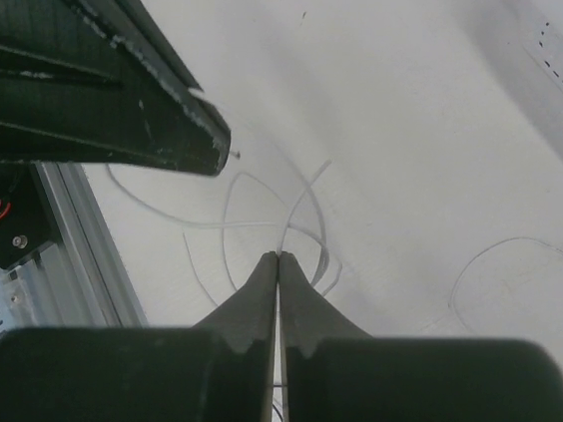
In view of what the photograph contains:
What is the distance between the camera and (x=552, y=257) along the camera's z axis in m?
0.278

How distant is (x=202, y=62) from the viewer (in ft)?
1.304

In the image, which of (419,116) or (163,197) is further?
(163,197)

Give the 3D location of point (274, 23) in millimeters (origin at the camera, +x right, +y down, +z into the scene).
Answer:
(-7, -184, 388)

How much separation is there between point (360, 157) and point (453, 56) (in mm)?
118

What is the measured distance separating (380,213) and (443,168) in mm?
62

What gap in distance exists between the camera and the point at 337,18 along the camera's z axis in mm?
372

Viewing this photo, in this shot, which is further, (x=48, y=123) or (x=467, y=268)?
(x=467, y=268)

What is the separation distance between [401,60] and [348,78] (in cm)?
4.8

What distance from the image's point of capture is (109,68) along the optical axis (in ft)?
0.312

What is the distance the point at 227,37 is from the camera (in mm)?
397

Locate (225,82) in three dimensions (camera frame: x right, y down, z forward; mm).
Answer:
(-55, -125, 384)

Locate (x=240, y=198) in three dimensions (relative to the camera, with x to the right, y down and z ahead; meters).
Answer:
(-0.037, -0.011, 0.348)

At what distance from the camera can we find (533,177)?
0.969 ft

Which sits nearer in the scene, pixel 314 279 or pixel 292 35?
pixel 314 279

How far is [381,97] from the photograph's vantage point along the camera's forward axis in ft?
1.117

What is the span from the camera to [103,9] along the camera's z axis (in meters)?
0.088

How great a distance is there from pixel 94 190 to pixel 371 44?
0.301 meters

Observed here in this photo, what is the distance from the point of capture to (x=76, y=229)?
0.382 meters

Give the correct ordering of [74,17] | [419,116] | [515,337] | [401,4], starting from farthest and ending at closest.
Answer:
[401,4] > [419,116] > [515,337] > [74,17]

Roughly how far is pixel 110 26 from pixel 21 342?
0.257 feet

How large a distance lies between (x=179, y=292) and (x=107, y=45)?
27.6cm

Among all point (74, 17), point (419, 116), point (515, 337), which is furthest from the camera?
point (419, 116)
